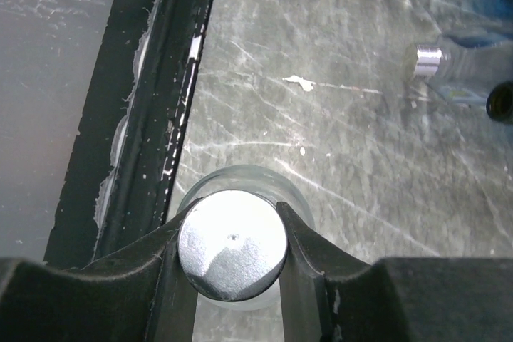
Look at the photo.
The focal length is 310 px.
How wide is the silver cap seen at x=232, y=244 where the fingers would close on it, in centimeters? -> 3.4 cm
